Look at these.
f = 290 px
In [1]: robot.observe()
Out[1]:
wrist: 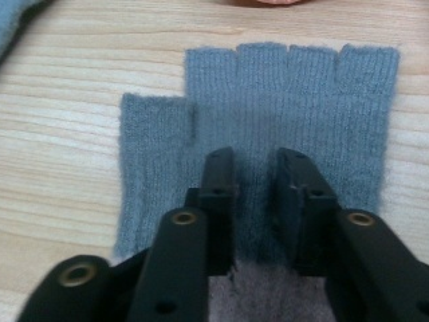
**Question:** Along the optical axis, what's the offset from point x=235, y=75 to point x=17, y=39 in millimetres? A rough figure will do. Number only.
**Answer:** 45

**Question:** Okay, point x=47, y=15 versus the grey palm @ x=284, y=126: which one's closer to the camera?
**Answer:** grey palm @ x=284, y=126

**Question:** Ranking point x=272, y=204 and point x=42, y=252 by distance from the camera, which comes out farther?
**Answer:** point x=42, y=252

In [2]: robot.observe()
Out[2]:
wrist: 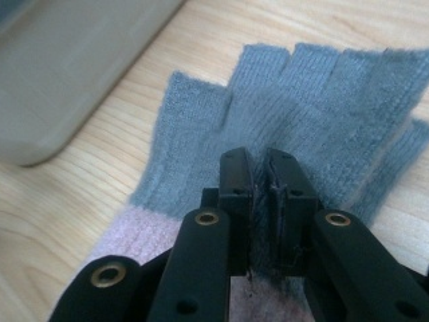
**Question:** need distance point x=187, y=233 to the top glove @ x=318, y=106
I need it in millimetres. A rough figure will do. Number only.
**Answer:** 68

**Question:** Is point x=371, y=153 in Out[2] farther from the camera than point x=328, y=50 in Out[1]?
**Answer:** no

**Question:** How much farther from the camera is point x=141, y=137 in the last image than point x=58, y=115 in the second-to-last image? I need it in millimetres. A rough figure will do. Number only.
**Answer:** 32

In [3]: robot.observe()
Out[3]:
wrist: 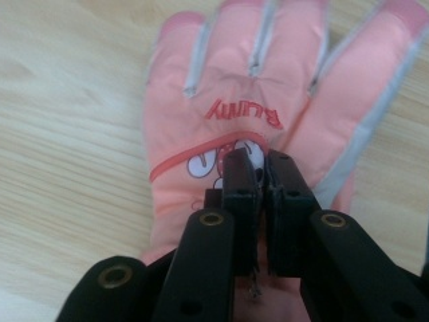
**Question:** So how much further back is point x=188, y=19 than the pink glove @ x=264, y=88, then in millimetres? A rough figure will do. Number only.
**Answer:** 23

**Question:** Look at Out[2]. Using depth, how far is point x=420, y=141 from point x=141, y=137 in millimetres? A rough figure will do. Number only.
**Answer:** 141

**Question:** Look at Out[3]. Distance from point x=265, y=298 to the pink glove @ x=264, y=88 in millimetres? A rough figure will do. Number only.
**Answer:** 91

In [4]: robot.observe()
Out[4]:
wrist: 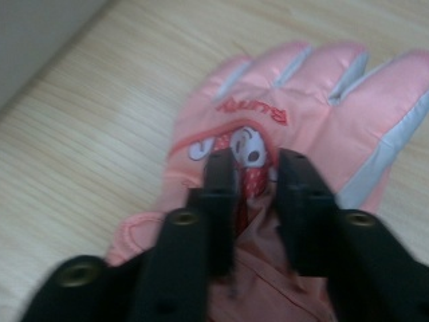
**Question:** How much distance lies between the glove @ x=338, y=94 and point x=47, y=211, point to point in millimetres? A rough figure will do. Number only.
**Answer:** 171

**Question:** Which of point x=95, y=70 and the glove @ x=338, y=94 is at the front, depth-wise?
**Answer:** glove @ x=338, y=94

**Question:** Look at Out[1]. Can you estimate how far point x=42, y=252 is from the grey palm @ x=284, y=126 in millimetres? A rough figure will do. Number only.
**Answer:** 106

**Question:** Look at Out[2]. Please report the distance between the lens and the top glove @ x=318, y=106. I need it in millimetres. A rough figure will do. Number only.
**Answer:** 103

